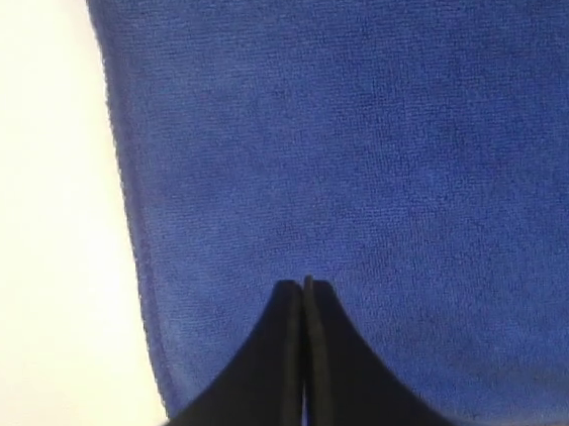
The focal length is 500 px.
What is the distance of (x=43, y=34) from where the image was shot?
165 mm

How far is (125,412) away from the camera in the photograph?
20.5 centimetres

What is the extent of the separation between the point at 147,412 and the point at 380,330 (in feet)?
0.322

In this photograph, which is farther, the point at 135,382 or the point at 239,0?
the point at 135,382

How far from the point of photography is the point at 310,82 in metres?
0.166

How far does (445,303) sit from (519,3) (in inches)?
4.20

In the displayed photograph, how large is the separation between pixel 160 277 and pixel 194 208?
3.0 centimetres

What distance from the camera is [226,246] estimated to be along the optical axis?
0.596 feet

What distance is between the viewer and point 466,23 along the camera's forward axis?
161 mm

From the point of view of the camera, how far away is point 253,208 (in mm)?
178

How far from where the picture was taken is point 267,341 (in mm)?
89

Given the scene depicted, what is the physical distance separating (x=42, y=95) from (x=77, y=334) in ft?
0.295

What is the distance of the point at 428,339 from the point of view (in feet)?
0.623

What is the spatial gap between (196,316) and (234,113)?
7.7 cm

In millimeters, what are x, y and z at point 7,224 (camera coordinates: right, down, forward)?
(-100, 4, 184)

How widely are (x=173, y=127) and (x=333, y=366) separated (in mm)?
114

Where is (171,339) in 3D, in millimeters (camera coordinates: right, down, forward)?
(-43, 48, 193)

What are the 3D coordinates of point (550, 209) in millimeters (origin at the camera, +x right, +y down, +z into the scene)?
(95, -1, 178)

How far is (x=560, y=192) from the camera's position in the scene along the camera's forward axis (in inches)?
6.94
